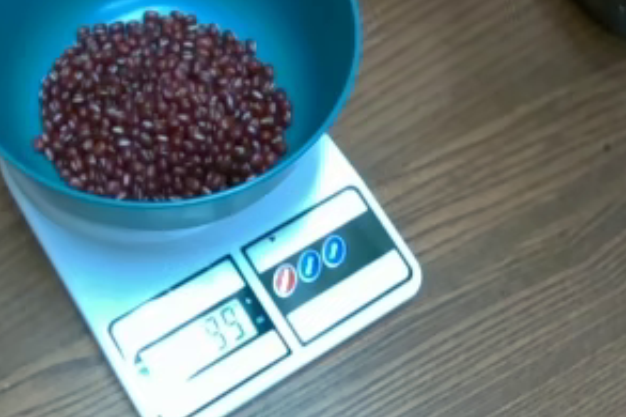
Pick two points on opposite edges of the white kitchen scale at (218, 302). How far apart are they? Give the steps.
Real span ≈ 15.0 cm
Edges: (80, 308), (343, 156)
Apparent span = √((343 − 80)² + (308 − 156)²) = 304 px
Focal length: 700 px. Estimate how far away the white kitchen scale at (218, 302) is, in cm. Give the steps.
Depth = focal length × real span / apparent span = 700 × 15.0 / 304 = 34.5 cm
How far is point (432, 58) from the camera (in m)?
0.41
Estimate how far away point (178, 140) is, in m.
0.32
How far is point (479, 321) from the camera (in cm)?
35.0
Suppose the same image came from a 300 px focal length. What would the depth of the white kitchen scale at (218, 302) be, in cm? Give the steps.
Depth = focal length × real span / apparent span = 300 × 15.0 / 304 = 14.8 cm
